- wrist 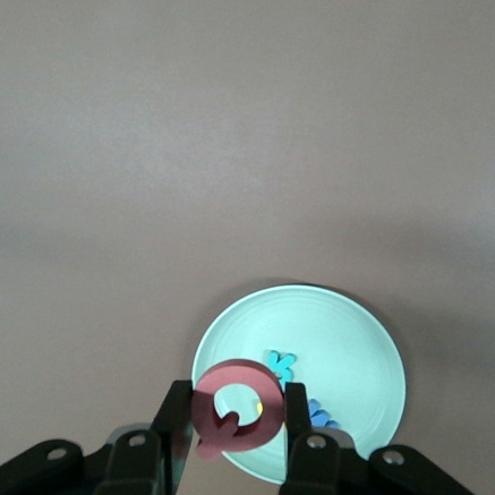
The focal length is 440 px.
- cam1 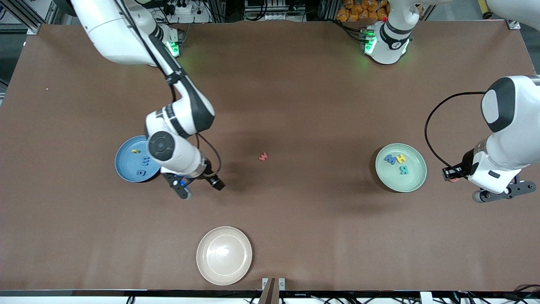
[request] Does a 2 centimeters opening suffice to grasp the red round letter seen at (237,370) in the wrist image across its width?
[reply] No.
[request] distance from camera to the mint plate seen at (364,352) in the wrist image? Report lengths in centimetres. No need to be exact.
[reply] 42 centimeters.
